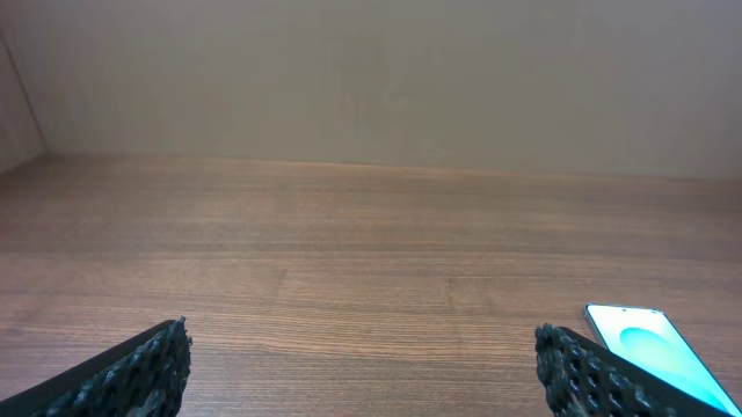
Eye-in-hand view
Straight-line range from the fingertips to the phone seen at (x=638, y=334): thirty-three centimetres.
